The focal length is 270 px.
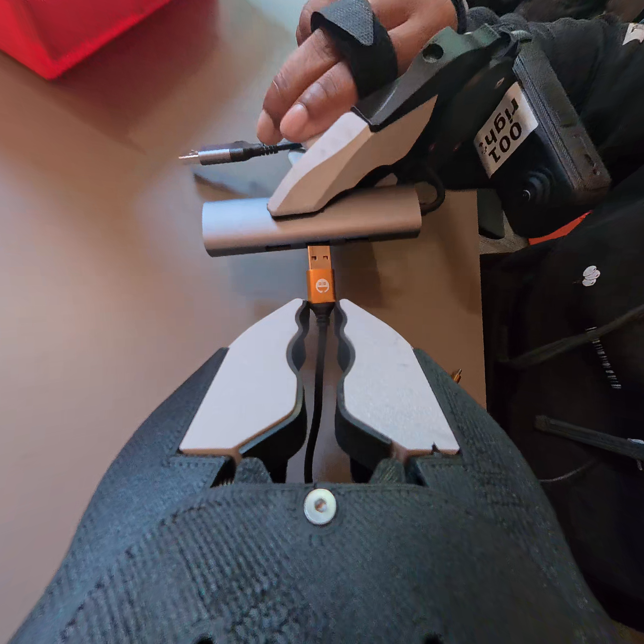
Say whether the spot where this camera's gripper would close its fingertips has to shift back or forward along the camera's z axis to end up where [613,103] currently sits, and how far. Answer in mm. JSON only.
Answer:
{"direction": "forward", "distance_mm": 104}

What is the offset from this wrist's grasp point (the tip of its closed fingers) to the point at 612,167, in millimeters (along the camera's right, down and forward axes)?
(295, -147, 129)

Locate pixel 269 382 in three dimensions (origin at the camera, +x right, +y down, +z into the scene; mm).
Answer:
(-16, 18, 81)

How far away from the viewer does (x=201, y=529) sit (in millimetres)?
47

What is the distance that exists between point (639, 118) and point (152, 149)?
1.320 ft

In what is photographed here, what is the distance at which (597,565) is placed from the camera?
0.198 m

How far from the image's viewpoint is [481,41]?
4.63 inches

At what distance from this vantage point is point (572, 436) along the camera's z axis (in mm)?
206

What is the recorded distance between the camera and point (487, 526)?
48 millimetres

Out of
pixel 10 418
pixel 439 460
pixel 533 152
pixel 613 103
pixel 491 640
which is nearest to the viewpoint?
pixel 491 640

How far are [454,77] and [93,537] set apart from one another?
0.632ft

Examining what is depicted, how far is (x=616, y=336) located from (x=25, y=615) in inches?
14.82

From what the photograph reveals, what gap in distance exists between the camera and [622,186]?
254mm

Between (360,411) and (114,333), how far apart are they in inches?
5.52

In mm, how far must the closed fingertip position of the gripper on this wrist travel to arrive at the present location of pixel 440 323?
144

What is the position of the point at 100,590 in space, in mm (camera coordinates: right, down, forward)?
(-33, 40, 40)

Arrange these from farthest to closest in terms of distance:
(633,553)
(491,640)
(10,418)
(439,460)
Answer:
(633,553) > (10,418) > (439,460) > (491,640)

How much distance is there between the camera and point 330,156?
0.388 ft

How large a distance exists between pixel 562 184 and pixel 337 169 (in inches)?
4.66

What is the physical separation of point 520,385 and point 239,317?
0.245 metres

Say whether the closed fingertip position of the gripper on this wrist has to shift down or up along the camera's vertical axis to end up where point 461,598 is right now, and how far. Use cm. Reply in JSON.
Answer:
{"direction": "down", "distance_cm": 5.0}

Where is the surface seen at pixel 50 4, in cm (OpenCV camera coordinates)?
(-12.0, -14.0, 11.9)

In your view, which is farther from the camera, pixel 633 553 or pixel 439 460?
pixel 633 553

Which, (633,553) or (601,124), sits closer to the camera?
(633,553)

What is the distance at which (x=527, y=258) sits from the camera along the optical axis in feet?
0.949

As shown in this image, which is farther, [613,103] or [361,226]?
[613,103]

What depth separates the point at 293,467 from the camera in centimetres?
16.4
